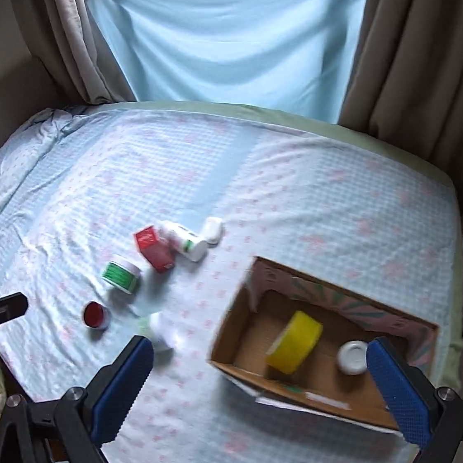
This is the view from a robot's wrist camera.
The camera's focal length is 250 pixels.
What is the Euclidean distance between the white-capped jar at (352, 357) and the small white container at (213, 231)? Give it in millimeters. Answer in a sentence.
The 3D distance between the white-capped jar at (352, 357) and the small white container at (213, 231) comes to 332 mm.
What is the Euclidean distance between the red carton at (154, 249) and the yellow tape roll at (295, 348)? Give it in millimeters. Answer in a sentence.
The 3D distance between the red carton at (154, 249) and the yellow tape roll at (295, 348) comes to 269 mm.
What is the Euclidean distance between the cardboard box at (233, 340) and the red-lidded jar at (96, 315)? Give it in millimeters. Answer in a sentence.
The 3D distance between the cardboard box at (233, 340) and the red-lidded jar at (96, 315) comes to 270 mm.
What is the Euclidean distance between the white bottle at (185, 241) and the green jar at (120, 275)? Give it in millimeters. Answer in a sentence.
The 3D distance between the white bottle at (185, 241) and the green jar at (120, 275) comes to 135 mm.
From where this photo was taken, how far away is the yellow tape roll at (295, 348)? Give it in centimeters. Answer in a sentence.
The yellow tape roll at (295, 348) lies at roughly 31.7 cm from the camera.
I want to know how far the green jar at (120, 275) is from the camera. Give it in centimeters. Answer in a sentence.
The range from the camera to the green jar at (120, 275) is 40.5 cm.
